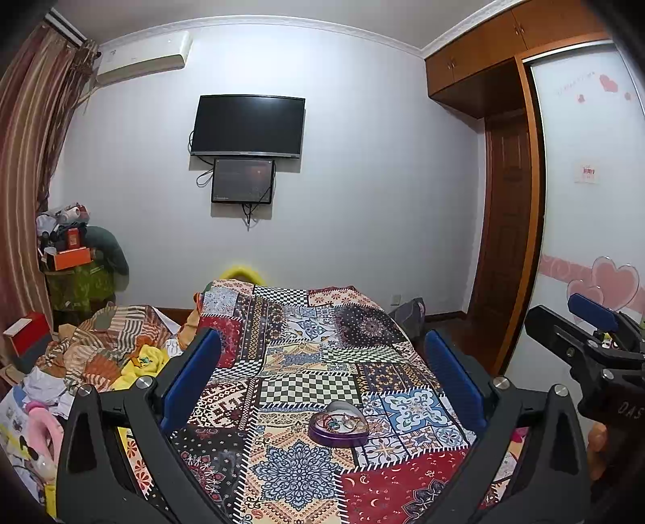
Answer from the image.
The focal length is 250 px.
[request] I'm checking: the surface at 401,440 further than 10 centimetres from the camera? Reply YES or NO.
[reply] YES
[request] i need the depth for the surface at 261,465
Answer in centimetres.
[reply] 26.6 centimetres
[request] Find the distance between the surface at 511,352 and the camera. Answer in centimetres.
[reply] 102.8 centimetres
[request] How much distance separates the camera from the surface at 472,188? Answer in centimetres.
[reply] 196.1 centimetres
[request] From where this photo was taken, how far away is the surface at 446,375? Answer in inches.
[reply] 3.3 inches
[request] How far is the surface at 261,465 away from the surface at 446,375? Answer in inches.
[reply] 13.7 inches
